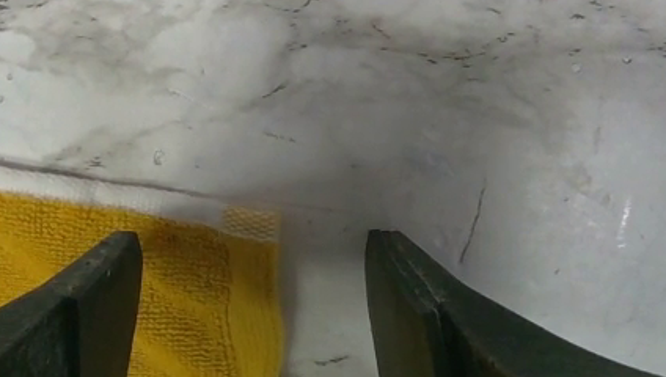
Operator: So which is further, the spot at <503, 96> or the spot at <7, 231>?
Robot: the spot at <7, 231>
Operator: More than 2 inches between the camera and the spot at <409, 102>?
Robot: yes
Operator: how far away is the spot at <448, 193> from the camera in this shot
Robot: 5.8 inches
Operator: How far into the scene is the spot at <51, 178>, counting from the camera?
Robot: 6.3 inches
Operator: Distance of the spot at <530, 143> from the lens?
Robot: 5.5 inches
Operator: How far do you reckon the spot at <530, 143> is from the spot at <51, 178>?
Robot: 4.3 inches
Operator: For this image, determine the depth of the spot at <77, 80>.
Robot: 5.9 inches
